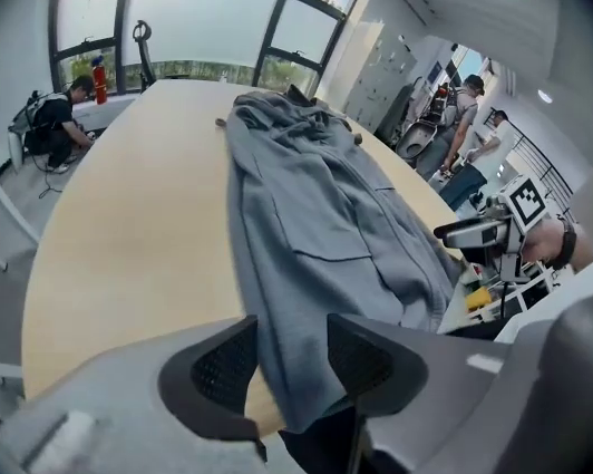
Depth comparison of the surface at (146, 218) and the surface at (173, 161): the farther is the surface at (173, 161).
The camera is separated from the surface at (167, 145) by 19.5 centimeters.
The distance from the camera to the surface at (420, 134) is 121.2 centimeters.
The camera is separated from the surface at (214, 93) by 41.7 centimeters.
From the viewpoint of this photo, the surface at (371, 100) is 175.1 centimeters away.
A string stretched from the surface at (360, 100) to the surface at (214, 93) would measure 209.8 centimeters.
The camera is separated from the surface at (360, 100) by 170.9 centimeters.
